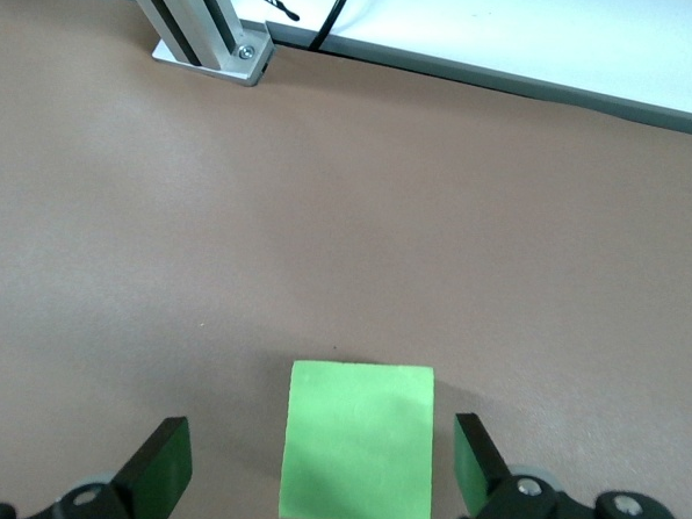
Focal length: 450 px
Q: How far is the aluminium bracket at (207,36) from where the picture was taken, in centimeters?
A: 28.7
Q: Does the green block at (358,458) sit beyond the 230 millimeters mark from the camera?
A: No
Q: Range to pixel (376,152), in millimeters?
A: 286
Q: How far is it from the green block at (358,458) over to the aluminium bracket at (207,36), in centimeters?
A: 26.5
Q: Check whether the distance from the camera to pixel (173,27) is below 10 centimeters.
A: No
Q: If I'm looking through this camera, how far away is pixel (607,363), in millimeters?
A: 231
